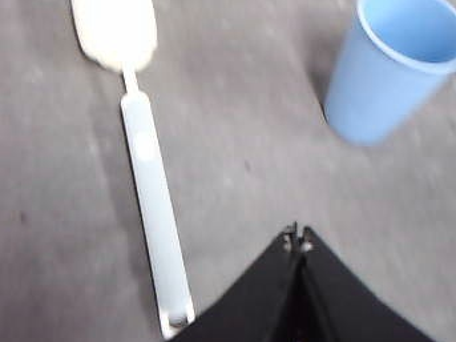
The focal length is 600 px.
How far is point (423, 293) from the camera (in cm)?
40.8
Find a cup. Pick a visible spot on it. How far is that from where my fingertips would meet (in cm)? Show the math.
Where the fingertips would meet: pixel (296, 248), depth ≈ 13.3 cm
Cup: pixel (407, 41), depth ≈ 45.2 cm
Ahead = object depth - fingertip depth = 45.2 - 13.3 = 31.9 cm
Right of the fingertips ≈ 8.3 cm
Down from the fingertips ≈ -9.0 cm
Total distance = √(ahead² + right² + down²) = √(31.9² + 8.3² + (-9.0)²) = 34.2 cm
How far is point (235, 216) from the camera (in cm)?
39.9
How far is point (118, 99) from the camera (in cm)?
42.7
